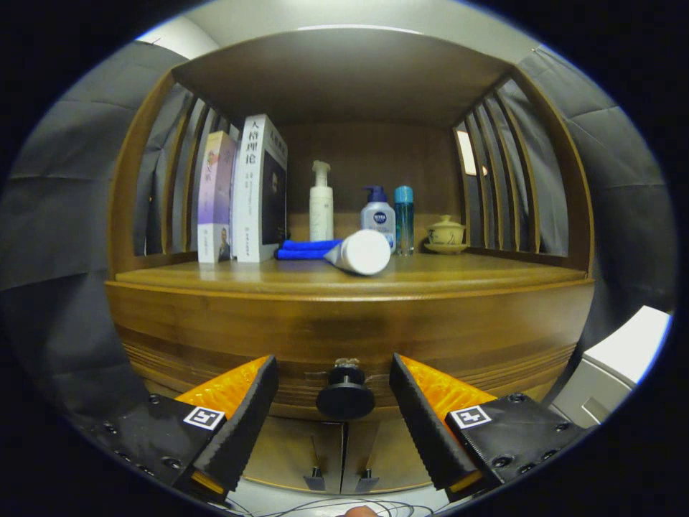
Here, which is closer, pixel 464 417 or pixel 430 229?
pixel 464 417

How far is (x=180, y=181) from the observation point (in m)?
0.296

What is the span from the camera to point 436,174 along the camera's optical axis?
0.496 m

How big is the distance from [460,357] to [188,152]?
48.7 centimetres

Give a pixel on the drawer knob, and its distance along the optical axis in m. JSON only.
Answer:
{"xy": [344, 393], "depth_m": 0.111}

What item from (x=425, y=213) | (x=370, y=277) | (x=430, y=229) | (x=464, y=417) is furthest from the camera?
(x=425, y=213)

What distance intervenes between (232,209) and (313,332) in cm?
25.8

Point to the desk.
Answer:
(347, 277)

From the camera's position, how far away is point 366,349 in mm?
155

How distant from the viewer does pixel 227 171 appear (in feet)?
1.039

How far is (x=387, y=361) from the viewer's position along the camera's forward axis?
0.154m

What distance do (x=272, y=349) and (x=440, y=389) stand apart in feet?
0.391

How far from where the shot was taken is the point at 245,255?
308mm

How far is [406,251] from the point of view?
419 mm

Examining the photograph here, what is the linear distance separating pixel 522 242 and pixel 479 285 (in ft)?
0.739

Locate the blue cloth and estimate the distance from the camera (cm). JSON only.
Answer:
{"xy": [306, 246], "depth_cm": 34.6}

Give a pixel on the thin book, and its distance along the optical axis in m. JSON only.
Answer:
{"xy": [215, 197], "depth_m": 0.299}

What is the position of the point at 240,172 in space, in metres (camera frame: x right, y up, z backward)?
(-0.148, 0.144, -0.296)

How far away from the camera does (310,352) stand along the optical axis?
0.509 ft

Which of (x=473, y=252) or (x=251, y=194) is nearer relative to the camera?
(x=251, y=194)

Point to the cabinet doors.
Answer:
(344,452)

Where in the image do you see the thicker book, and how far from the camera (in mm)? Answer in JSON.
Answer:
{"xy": [260, 189], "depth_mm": 311}

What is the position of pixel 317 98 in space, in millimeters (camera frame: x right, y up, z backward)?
(-53, 383, -378)
